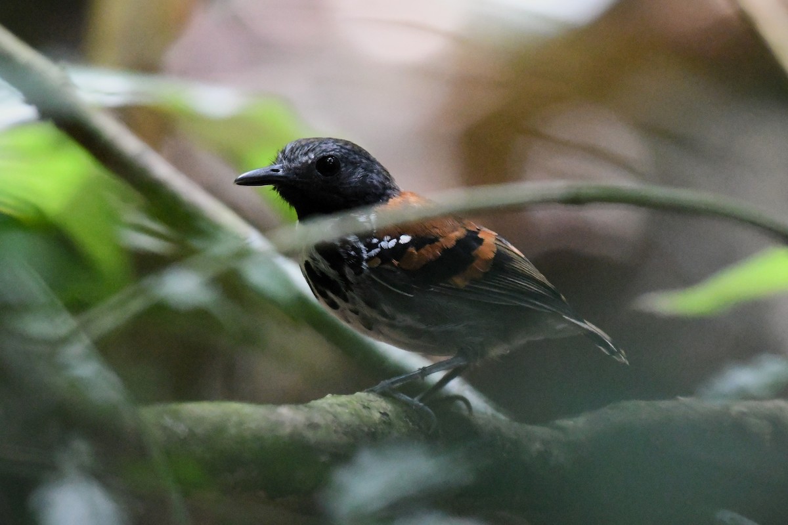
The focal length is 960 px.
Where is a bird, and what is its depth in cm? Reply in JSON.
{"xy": [414, 270], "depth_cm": 22.8}
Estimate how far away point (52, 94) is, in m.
0.24
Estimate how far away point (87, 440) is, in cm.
16.4
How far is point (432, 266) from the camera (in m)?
0.23
